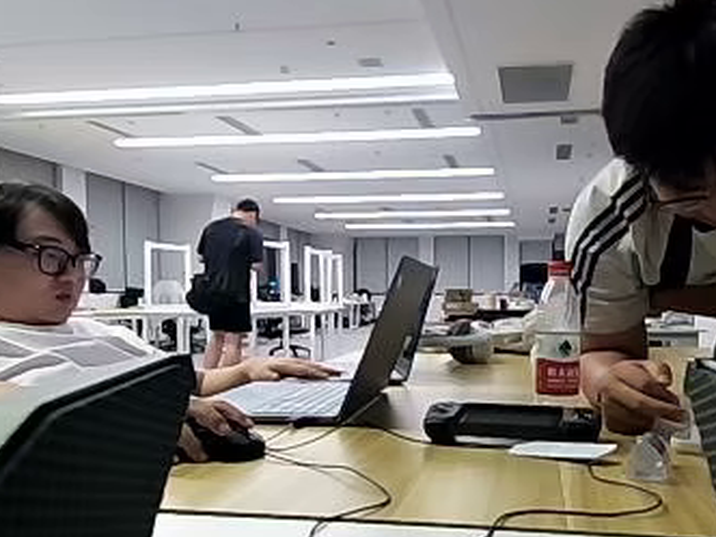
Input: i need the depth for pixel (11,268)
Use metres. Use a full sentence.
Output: From where the picture was taken, pixel (11,268) is about 1.081 metres away.
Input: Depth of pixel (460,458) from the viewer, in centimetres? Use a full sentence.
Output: Looking through the camera, pixel (460,458) is about 63.9 centimetres away.
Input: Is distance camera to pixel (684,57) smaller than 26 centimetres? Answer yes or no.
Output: no
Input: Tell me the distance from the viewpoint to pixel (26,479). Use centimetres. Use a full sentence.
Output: Pixel (26,479) has a depth from the camera of 6.4 centimetres.
